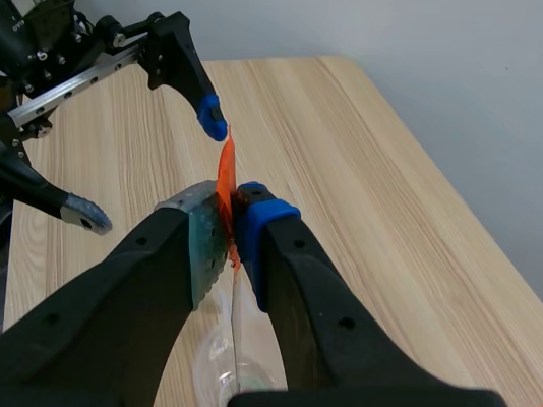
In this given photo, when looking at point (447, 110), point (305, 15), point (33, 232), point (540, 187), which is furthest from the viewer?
point (540, 187)

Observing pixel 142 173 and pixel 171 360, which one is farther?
pixel 142 173

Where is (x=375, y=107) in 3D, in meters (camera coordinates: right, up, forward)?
(0.186, 0.172, 0.704)

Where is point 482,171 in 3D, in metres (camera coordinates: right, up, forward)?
(0.478, 0.073, 0.895)

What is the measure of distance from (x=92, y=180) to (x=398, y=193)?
421 millimetres

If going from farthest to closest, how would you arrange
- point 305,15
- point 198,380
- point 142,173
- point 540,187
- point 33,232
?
point 540,187 → point 305,15 → point 142,173 → point 33,232 → point 198,380

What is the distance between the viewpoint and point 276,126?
63.0 centimetres

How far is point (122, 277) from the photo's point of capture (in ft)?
0.246

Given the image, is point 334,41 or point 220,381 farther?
point 334,41

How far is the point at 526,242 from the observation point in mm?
1009

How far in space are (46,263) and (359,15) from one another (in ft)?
2.142

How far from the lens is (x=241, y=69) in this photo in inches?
28.13

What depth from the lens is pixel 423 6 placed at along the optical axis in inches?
27.03

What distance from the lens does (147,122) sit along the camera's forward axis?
591 millimetres

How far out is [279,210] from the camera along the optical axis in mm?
106

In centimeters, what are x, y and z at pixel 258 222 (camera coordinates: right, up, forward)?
(-0.3, -0.5, 10.3)

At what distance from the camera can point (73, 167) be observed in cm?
51.7

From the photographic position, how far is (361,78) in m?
0.755

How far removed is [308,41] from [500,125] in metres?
0.429

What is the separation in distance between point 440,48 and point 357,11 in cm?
17.0

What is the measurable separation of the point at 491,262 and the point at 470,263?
0.106 feet

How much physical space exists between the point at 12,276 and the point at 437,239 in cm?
51.1
